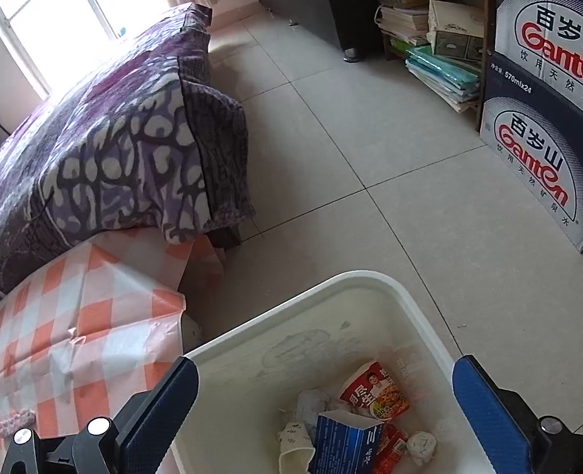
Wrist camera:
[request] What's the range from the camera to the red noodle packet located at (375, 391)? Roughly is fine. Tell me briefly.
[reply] Close to 36 cm.
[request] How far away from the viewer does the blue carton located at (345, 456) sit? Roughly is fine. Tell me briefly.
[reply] 29 cm.
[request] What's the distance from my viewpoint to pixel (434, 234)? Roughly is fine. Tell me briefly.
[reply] 53 cm from the camera.
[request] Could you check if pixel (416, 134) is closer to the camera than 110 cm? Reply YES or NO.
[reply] YES.
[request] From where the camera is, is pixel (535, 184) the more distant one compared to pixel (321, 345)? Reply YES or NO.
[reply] YES.
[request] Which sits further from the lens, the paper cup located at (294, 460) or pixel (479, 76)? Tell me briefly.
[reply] Looks like pixel (479, 76).
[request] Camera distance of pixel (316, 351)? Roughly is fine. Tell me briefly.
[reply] Estimated at 32 cm.
